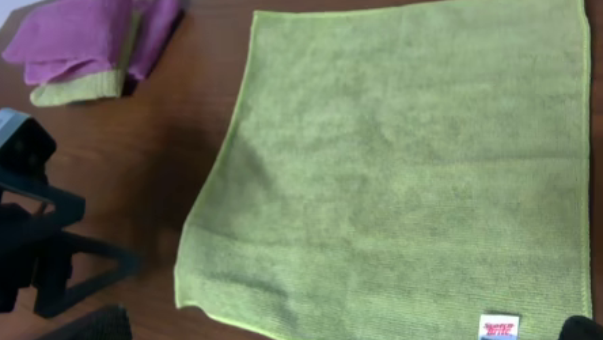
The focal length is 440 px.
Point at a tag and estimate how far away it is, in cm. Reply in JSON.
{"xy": [499, 327], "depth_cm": 25.3}
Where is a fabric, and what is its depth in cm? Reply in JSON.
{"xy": [160, 10], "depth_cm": 55.2}
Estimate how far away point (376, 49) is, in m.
0.39
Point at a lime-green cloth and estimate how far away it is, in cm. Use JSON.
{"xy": [387, 222], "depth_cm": 31.3}
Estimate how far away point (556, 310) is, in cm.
24.3
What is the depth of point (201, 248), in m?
0.36
